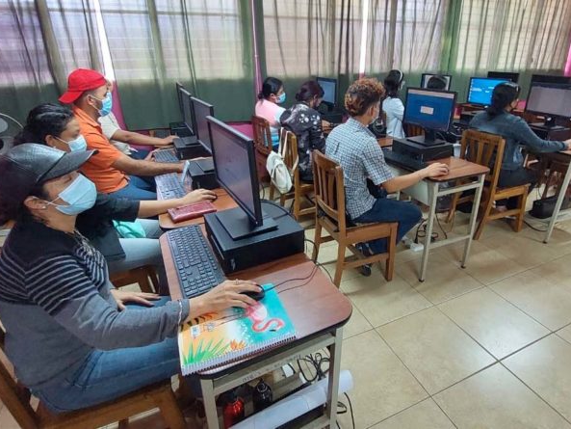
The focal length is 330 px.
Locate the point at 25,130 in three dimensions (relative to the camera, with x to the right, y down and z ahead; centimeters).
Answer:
(-132, -43, 172)

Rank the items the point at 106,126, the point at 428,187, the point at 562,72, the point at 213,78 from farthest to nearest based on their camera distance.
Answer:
1. the point at 562,72
2. the point at 213,78
3. the point at 106,126
4. the point at 428,187

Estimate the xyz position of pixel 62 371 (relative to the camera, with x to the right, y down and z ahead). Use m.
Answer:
(-0.61, 0.43, 0.92)

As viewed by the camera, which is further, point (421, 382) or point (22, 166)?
point (421, 382)

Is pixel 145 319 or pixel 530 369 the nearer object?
pixel 145 319

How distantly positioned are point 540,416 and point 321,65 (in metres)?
3.74

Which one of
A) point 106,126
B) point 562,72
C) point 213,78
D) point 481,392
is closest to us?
point 481,392

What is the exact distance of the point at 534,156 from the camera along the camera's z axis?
9.99 ft

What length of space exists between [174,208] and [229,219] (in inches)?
18.8

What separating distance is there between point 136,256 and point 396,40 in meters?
4.14

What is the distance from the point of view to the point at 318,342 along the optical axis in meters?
0.96

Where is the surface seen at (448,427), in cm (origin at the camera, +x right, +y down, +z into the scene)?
(69, 90, 137)

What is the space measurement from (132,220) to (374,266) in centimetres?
167

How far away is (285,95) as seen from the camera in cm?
382

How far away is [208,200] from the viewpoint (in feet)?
5.45

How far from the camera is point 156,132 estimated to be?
3456 millimetres

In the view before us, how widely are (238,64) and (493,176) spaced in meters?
2.70

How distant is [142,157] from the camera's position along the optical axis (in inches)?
121

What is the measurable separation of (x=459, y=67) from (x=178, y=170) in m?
4.51

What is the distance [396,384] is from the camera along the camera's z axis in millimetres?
1559

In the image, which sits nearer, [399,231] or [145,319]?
[145,319]

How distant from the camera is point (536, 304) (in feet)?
6.63

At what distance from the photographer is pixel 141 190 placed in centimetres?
228
